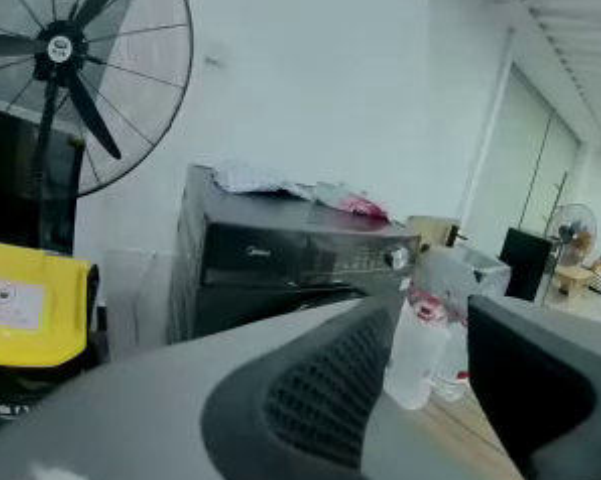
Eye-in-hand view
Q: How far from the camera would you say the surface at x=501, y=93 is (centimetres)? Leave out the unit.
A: 178.7
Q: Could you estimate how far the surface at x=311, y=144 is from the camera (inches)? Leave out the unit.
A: 54.6
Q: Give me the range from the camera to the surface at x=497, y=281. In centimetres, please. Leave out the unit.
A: 175.4
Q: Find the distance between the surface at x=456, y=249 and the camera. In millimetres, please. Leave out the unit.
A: 2089
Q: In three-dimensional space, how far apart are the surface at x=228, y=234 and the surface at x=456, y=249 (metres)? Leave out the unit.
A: 1.940
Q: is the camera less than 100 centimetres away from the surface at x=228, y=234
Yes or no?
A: Yes
